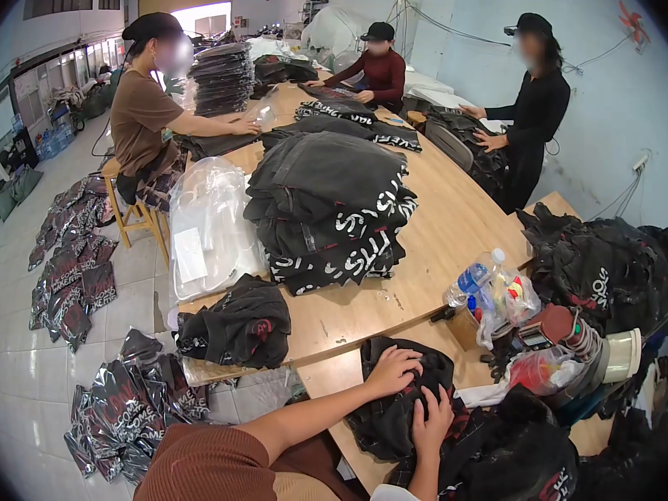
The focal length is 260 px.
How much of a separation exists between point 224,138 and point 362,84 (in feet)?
8.868

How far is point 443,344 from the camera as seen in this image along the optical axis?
58.0 cm

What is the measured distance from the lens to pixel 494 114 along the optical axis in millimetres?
1141

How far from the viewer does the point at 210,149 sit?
3.018 ft

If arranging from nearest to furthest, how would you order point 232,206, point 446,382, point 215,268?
point 446,382
point 215,268
point 232,206

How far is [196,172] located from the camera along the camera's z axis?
65.4 centimetres

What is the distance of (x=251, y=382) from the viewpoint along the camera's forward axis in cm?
109.9

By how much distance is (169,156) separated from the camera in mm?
806

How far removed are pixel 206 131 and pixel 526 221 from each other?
4.784 feet

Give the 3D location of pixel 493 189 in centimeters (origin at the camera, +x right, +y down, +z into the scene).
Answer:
(86.5, -32.8, 117.6)

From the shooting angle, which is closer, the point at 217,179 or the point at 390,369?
the point at 390,369

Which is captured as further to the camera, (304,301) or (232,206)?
(232,206)

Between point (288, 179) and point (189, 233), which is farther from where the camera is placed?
point (189, 233)

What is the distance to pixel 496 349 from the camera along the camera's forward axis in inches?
21.94

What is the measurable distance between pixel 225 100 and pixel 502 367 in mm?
1720

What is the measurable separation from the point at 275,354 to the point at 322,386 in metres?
0.136

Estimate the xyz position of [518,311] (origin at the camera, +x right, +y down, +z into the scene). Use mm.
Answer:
(449, 148, 497)

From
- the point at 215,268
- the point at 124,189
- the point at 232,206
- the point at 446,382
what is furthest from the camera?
the point at 124,189

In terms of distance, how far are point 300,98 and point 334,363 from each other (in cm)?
154.5

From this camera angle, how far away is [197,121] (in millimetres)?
789

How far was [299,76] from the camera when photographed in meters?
1.738

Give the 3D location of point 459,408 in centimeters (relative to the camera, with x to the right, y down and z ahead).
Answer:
(27.7, 34.4, 43.8)

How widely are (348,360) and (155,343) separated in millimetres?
1208
